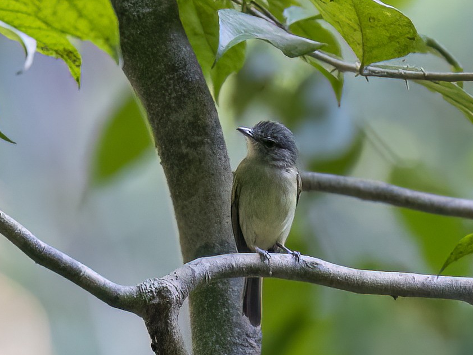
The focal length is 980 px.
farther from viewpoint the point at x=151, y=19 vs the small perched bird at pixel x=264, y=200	small perched bird at pixel x=264, y=200
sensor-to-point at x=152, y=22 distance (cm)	41
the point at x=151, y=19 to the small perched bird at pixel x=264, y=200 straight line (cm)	19
